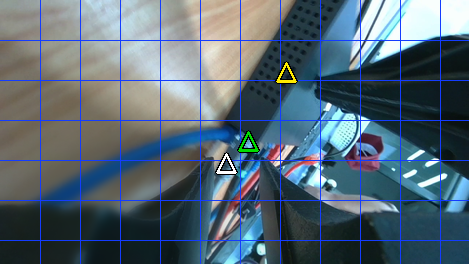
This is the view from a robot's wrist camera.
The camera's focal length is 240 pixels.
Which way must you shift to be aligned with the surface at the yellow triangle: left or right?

right

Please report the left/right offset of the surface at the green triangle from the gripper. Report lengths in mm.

7 millimeters right

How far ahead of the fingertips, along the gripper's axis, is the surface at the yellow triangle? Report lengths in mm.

28 millimeters

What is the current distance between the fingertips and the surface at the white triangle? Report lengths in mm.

7 millimeters

